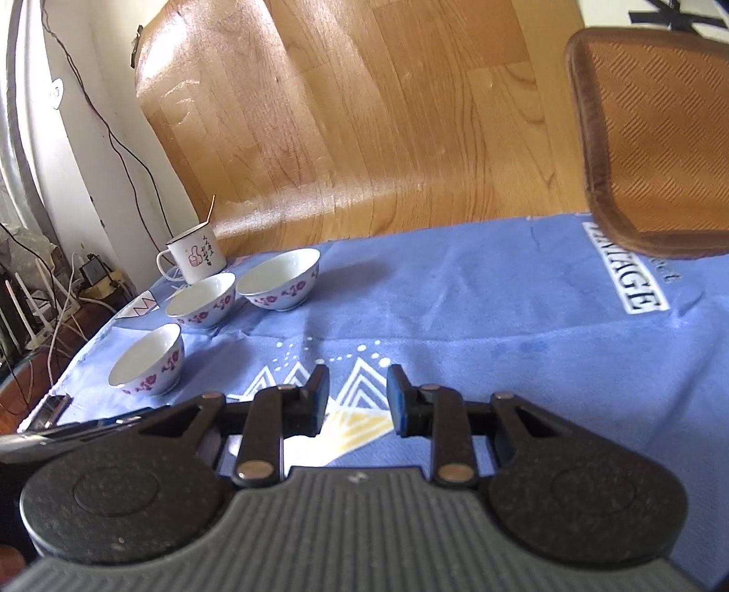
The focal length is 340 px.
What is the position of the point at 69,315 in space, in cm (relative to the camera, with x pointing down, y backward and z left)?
(5.3, -54.9, 62.6)

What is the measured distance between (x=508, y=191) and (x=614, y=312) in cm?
26.3

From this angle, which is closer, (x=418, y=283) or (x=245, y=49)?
(x=418, y=283)

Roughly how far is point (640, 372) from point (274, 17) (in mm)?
577

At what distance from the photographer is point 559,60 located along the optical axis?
28.3cm

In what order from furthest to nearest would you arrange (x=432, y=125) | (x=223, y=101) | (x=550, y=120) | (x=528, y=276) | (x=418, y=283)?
(x=223, y=101) > (x=432, y=125) > (x=550, y=120) > (x=418, y=283) > (x=528, y=276)

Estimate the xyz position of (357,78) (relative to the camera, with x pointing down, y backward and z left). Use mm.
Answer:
(-292, -398, -5)

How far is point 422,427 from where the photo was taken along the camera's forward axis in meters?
0.09

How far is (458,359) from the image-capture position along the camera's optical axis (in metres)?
0.20

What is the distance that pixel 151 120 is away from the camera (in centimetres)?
53.3

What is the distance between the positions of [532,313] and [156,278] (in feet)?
2.54

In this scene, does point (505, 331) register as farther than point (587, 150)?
No

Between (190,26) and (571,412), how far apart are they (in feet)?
2.31

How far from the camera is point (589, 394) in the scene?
0.439ft

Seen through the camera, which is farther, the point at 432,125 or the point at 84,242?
the point at 84,242

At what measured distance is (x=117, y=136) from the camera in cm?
58.3

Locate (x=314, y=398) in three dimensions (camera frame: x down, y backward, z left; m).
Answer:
(0.032, -0.098, 0.012)

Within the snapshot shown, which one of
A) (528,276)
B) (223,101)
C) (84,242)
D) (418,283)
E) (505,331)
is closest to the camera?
(505,331)

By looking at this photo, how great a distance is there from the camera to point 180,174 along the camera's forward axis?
2.004 ft

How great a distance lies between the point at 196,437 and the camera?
65 mm

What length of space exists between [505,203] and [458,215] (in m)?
0.07

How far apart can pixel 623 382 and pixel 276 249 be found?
0.50 meters

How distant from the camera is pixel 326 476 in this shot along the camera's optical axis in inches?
2.16
